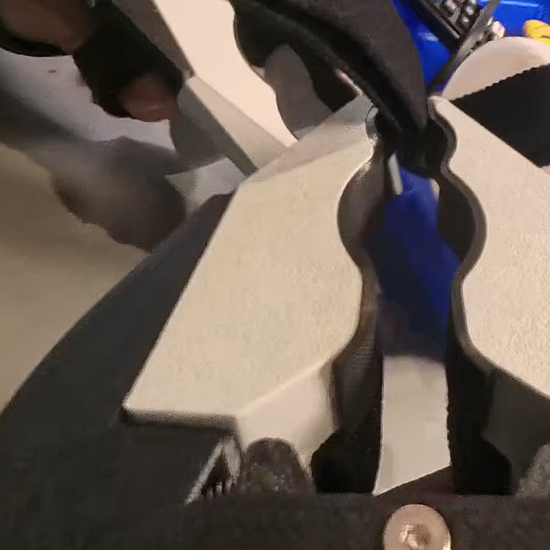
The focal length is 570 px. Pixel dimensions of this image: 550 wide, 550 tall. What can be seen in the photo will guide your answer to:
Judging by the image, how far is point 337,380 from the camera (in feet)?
0.242

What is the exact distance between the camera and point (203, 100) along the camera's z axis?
174 mm

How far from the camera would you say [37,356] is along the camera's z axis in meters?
0.218

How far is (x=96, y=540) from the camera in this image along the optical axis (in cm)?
6.5

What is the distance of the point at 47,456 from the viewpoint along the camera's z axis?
7.2 cm

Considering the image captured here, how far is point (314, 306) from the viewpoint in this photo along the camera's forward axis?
0.263ft

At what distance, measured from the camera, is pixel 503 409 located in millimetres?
70

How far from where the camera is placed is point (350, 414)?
0.271 feet
